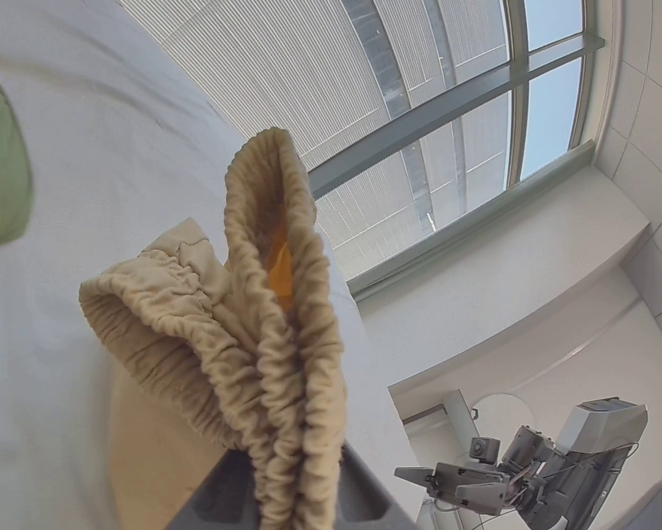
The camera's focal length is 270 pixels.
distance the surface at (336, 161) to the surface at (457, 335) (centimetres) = 147
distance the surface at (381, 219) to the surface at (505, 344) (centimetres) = 169
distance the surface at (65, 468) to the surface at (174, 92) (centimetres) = 76
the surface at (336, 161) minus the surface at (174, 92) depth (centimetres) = 93
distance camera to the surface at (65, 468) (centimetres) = 8
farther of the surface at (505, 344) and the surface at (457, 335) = surface at (505, 344)
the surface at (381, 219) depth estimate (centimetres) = 190
